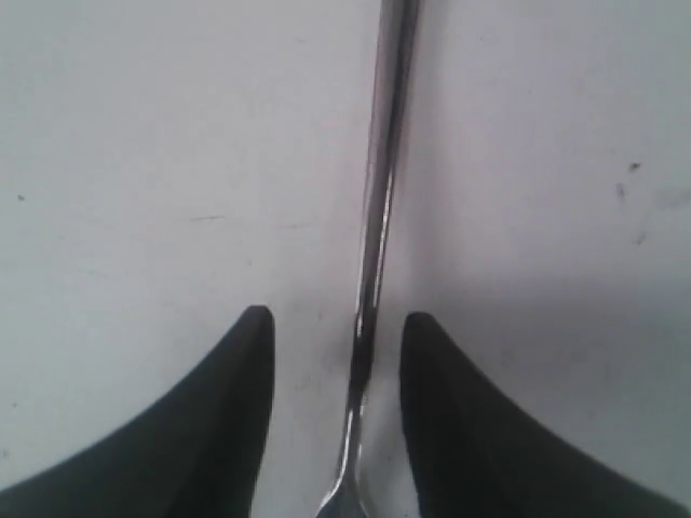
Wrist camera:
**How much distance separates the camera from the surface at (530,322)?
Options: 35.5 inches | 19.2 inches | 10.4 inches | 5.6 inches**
5.6 inches

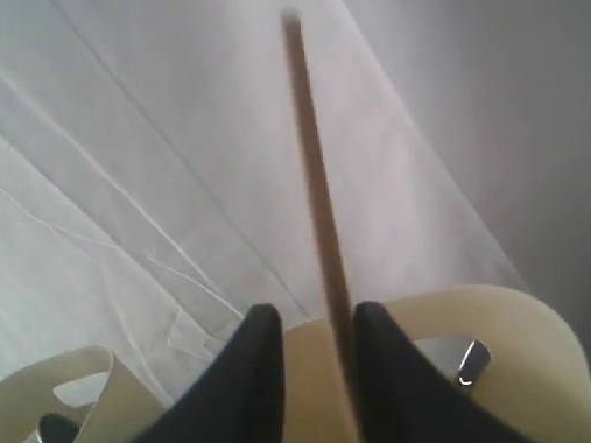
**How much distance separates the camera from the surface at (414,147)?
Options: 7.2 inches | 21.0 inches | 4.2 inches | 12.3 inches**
12.3 inches

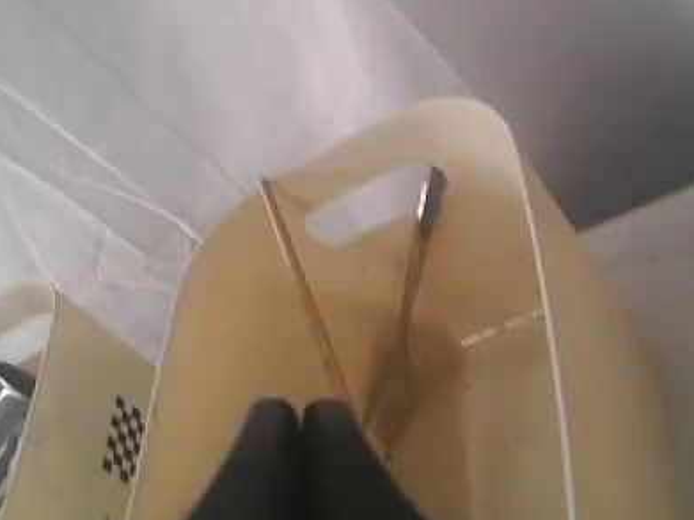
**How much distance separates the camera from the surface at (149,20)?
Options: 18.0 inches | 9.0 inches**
18.0 inches

